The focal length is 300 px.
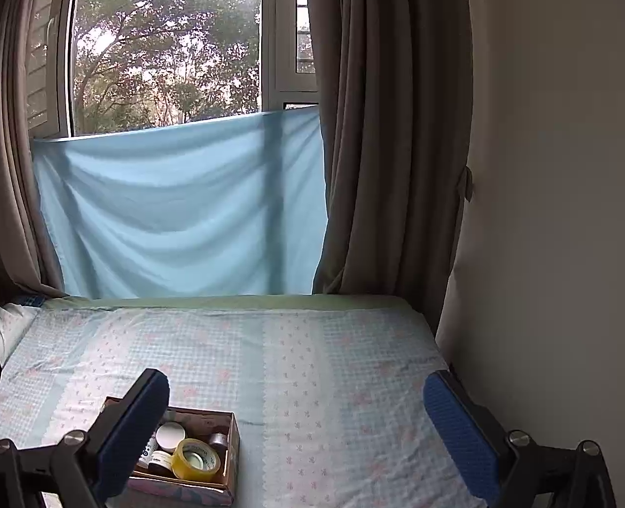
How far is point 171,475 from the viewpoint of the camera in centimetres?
43.0

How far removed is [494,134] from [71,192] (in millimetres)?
1580

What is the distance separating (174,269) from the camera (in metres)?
1.19

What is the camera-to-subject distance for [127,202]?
3.412 feet

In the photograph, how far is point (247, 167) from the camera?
1052 millimetres

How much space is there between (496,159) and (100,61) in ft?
4.81

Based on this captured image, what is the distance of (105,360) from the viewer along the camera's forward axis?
0.71m

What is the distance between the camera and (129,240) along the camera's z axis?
3.638 ft

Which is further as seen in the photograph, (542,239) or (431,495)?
(542,239)

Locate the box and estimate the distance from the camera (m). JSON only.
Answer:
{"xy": [233, 448], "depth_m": 0.474}

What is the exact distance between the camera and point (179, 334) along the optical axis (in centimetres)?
84.0

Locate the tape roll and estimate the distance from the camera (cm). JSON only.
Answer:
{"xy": [196, 458], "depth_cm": 46.8}

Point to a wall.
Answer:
(565, 196)

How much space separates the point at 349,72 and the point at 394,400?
2.848 feet

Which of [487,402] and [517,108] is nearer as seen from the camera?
[517,108]

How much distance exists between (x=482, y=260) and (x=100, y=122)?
1485 mm

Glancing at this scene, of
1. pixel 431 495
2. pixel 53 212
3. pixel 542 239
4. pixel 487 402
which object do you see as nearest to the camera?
pixel 431 495

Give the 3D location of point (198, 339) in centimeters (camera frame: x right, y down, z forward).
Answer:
(-33.9, 25.1, 82.6)

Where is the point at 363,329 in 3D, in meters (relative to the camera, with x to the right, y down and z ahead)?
(0.157, 0.225, 0.889)

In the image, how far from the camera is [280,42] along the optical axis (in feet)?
2.87
